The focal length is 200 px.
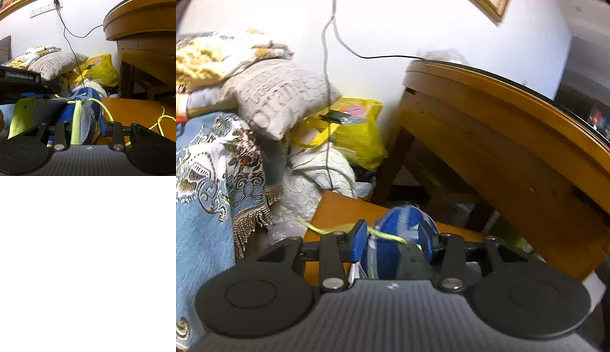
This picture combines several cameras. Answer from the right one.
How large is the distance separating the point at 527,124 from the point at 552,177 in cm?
11.1

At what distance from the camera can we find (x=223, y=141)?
20.4 cm

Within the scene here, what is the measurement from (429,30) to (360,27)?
34.2 cm

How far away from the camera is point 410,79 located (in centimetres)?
52.5

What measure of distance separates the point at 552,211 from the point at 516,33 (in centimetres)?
141.4

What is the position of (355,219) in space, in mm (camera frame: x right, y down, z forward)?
(-59, 66, 302)

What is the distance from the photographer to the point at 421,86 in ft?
1.548

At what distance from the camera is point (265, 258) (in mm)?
72

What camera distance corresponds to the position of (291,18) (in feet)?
1.709

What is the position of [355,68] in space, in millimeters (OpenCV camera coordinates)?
(-162, -457, 757)

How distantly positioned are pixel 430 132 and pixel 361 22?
0.562 meters

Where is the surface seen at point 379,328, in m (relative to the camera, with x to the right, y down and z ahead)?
(-0.004, 0.038, 0.039)

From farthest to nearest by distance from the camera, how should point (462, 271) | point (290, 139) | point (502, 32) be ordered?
1. point (502, 32)
2. point (290, 139)
3. point (462, 271)

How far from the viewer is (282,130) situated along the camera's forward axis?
0.303 m

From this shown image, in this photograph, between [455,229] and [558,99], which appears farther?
[558,99]

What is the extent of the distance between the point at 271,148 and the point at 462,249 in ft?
1.420

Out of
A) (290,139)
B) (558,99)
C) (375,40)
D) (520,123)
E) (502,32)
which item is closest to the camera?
(520,123)

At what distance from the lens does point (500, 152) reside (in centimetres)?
37.2

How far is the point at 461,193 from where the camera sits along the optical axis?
77.1 cm

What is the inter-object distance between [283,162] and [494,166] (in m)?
0.511

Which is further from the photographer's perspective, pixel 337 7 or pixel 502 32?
pixel 502 32

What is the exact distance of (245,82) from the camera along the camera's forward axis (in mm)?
259

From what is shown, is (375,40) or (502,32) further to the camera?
(502,32)
